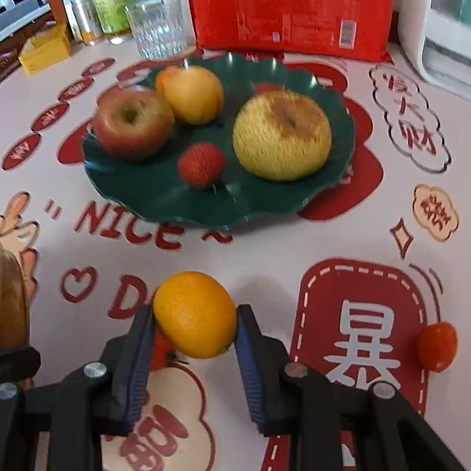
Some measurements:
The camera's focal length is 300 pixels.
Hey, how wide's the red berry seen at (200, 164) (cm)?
Just about 3.4 centimeters.

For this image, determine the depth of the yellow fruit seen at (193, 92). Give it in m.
It's about 0.234 meters away.

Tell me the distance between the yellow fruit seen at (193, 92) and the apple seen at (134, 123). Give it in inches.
Estimated: 2.3 inches.

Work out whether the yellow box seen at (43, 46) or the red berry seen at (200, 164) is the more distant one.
The farther one is the yellow box.

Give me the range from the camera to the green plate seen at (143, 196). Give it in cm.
About 22.0 centimeters.

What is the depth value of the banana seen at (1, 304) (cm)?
It's roughly 13.6 centimeters from the lens.

